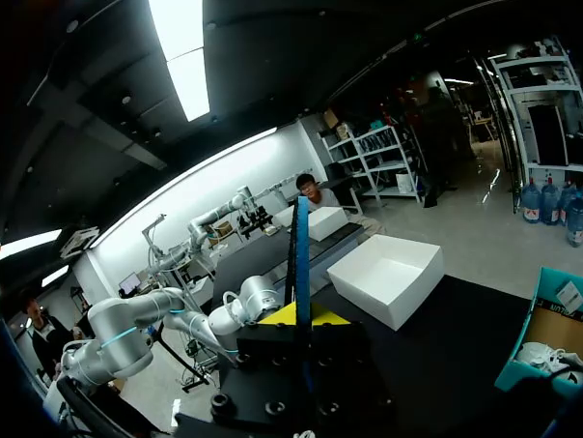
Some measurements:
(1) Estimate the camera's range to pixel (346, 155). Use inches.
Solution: ~191.1 in
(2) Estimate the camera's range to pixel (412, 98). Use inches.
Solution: ~101.7 in
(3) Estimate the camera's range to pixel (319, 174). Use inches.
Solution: ~199.0 in
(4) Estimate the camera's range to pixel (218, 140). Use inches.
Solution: ~170.9 in
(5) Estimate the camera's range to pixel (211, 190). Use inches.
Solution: ~175.2 in
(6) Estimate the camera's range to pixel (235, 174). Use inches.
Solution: ~180.1 in
